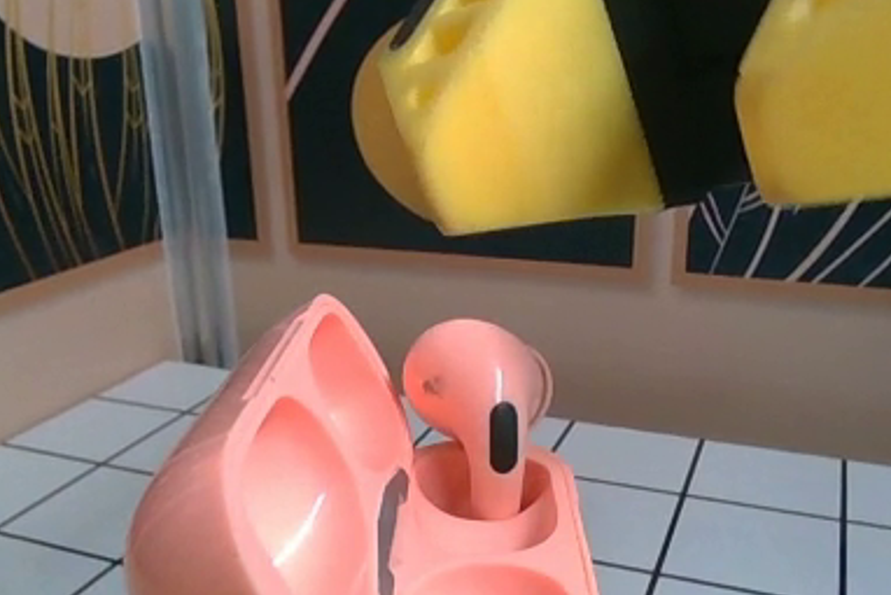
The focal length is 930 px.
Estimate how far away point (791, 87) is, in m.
0.09
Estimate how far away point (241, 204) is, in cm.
85.7
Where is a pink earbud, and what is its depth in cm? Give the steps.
Position in the image: (474, 381)
Edge pixels: (444, 323), (523, 463)
Apparent span = sqrt((523 - 444)**2 + (463 - 323)**2) = 161 px
True span ~ 2.0 cm
Depth = focal length * true span / apparent span = 930 * 2.0 / 161 = 11.6 cm
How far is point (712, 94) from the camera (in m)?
0.18
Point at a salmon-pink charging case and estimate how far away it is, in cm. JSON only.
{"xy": [309, 563], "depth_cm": 7.7}
